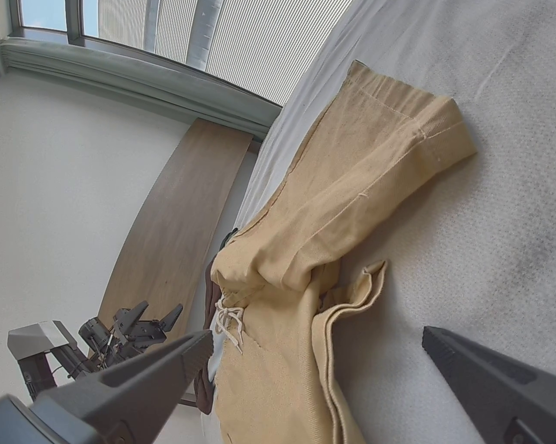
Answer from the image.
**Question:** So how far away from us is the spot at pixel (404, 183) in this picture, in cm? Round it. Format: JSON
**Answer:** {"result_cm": 8}

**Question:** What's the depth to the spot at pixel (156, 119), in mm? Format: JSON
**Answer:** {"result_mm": 1338}

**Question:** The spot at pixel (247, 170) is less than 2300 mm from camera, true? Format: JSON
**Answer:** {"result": true}

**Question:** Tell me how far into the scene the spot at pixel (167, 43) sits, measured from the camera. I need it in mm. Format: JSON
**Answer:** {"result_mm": 1048}

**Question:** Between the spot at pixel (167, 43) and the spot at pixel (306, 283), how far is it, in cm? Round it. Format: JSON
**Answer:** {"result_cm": 156}

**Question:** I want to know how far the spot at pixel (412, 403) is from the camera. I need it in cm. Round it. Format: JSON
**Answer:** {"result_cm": 6}

